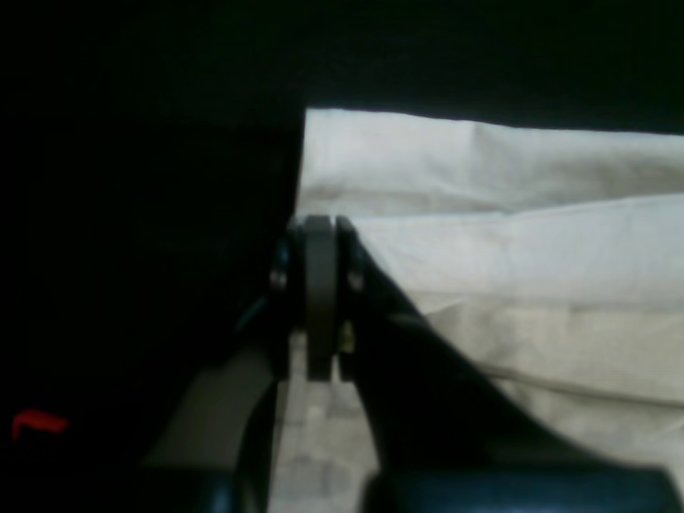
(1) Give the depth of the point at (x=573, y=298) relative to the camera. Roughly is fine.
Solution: approx. 18 centimetres
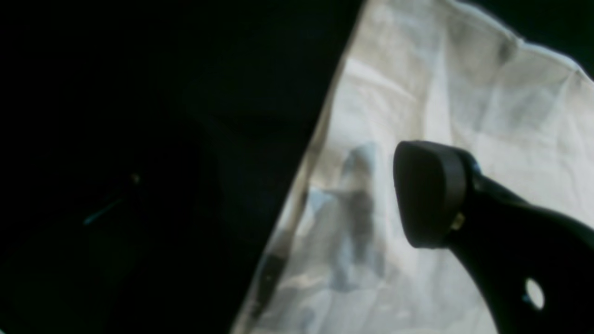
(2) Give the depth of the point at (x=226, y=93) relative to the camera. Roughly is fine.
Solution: approx. 13 centimetres
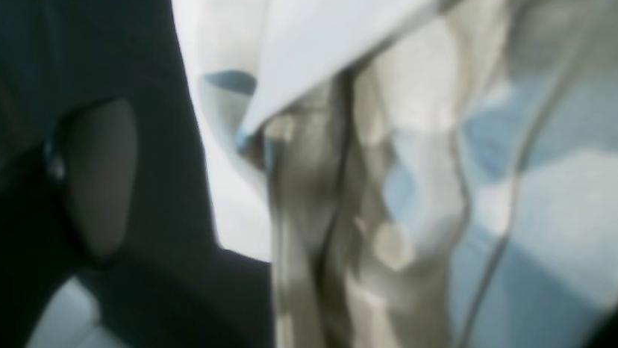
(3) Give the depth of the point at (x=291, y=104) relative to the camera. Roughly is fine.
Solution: approx. 11 centimetres
